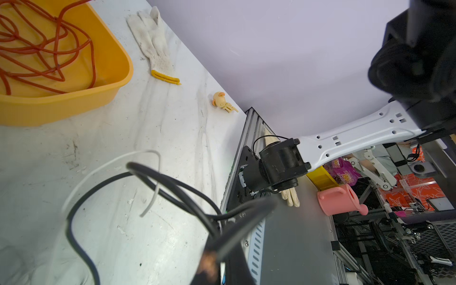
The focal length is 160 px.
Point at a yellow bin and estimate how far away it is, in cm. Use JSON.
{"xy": [319, 176], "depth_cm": 70.4}
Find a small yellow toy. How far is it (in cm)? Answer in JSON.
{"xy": [219, 102], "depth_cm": 44.3}
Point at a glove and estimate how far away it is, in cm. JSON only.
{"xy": [146, 26], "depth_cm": 38.4}
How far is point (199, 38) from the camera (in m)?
0.541
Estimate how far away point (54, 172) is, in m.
0.180
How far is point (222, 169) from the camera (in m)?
0.367
